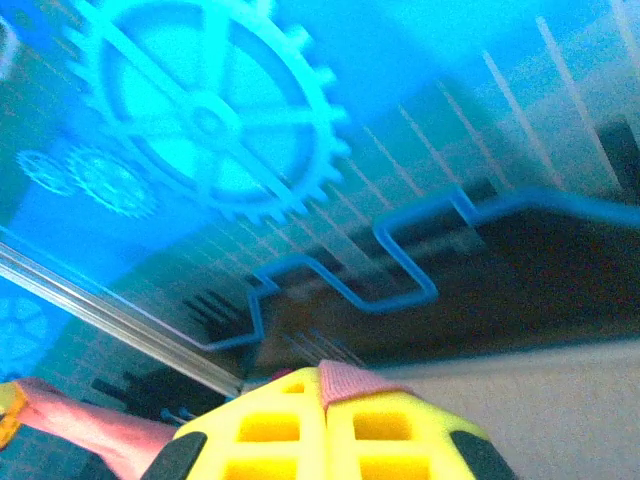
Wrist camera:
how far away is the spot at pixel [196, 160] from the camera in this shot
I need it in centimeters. roughly 44.0 cm
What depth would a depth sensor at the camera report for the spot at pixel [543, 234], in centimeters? roughly 39.0 cm
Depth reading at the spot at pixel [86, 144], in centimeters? roughly 46.6 cm
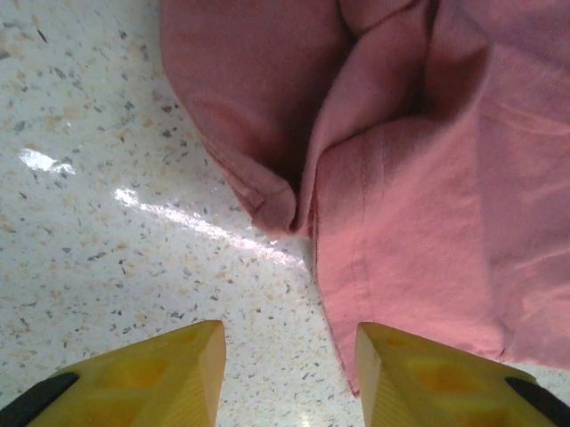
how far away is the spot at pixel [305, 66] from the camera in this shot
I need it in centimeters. roughly 11.5 cm
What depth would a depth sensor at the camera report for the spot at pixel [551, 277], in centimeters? roughly 20.1 cm
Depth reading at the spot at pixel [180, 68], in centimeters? roughly 10.4 cm
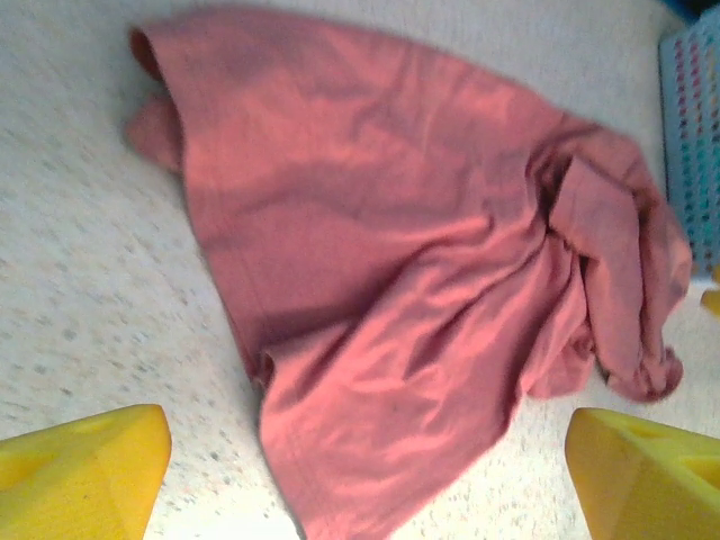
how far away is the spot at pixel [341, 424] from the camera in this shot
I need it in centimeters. roughly 27.5 cm
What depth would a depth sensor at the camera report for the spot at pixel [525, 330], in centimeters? roughly 35.7 cm
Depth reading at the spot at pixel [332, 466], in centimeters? roughly 26.9 cm
